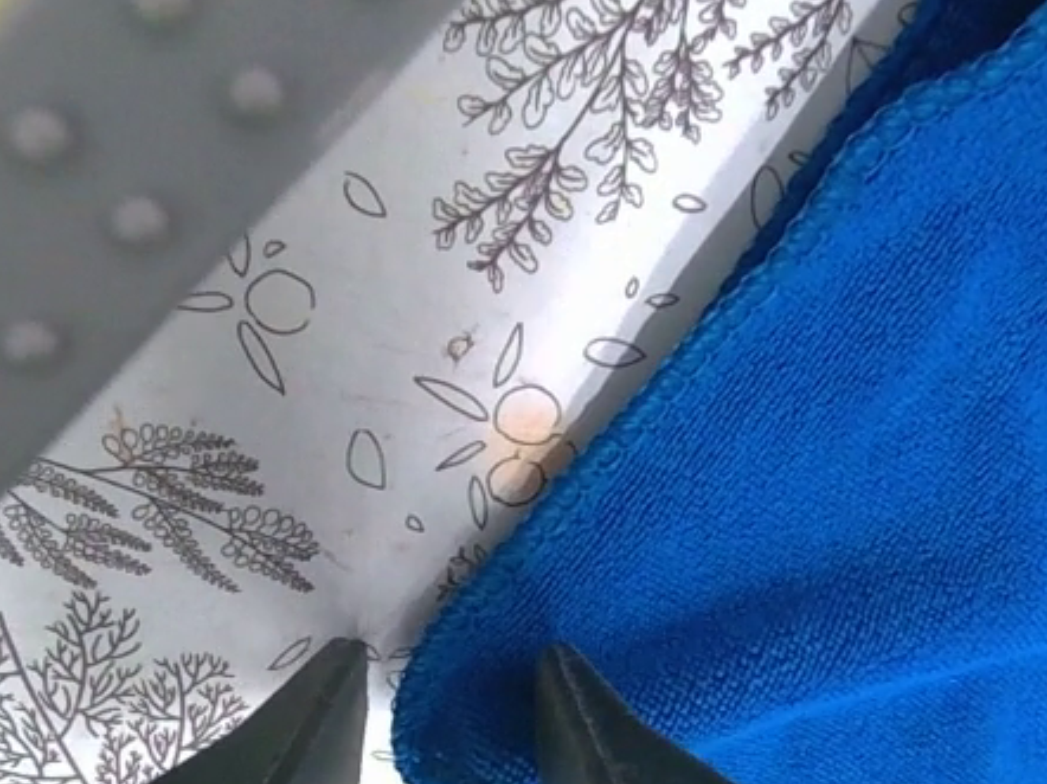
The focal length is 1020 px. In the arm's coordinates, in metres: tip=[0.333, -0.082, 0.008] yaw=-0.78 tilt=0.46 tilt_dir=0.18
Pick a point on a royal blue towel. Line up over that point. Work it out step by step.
Royal blue towel: at (996, 545)
Spot straight below the gripper: (449, 664)
Gap right in the picture ≈ 0.091 m
Gap up in the picture ≈ 0.007 m
Picture right, in the arm's axes = (cos(yaw), sin(yaw)) = (cos(-0.78), sin(-0.78)) = (0.711, -0.703)
Picture up, in the arm's axes = (-sin(yaw), cos(yaw)) = (0.703, 0.711)
Move = gap right · picture right + gap up · picture up = 0.091 · (0.711, -0.703) + 0.007 · (0.703, 0.711) = (0.070, -0.059) m
Target = tip + move = (0.333, -0.082) + (0.070, -0.059) = (0.403, -0.141) m
Distance to move = √(0.070² + (-0.059)²) = 0.092 m
Lined up before the move (within 0.02 m)? 0.092 ≥ 0.02, so no
